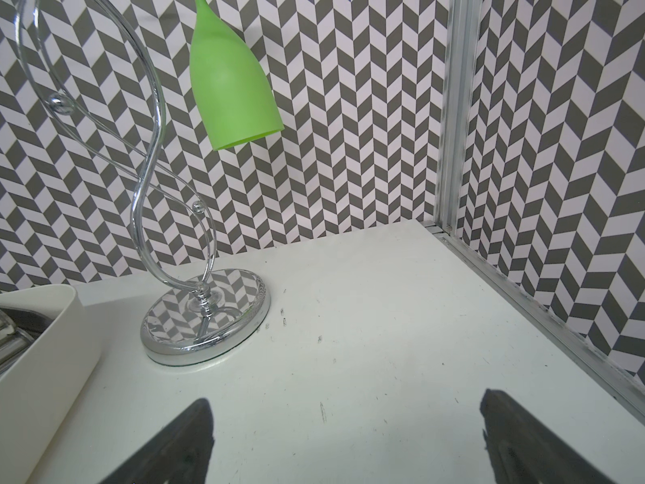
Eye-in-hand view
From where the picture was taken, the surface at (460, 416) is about 21.3 centimeters away.
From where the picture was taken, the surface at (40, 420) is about 20.4 centimeters away.
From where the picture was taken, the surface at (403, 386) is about 23.9 centimeters away.
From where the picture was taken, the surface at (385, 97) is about 45.3 centimeters away.
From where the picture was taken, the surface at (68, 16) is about 35.0 centimeters away.
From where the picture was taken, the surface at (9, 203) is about 41.2 centimeters away.
